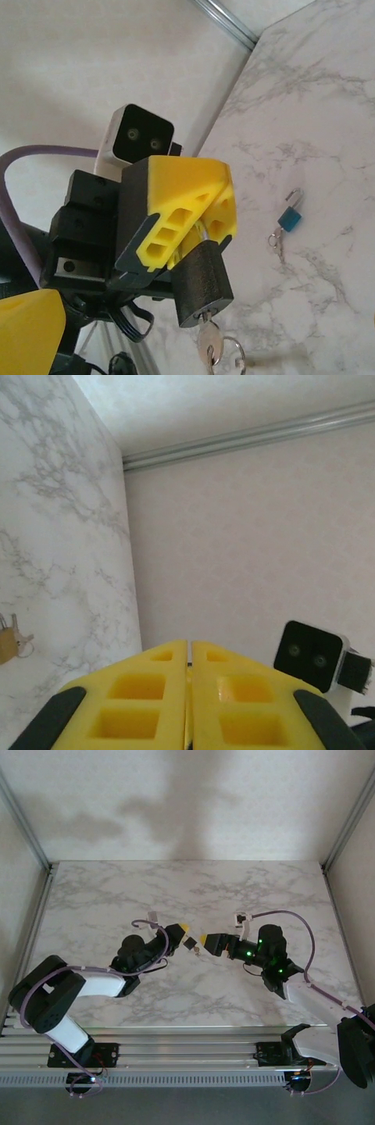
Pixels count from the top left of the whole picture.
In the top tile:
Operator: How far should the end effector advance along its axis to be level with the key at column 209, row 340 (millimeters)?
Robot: 20 mm more.
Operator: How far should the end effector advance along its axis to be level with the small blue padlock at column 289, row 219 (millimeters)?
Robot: 248 mm more.
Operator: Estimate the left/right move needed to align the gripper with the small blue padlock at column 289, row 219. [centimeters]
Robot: Roughly 8.1 cm right.
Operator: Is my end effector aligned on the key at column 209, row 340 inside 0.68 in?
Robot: no
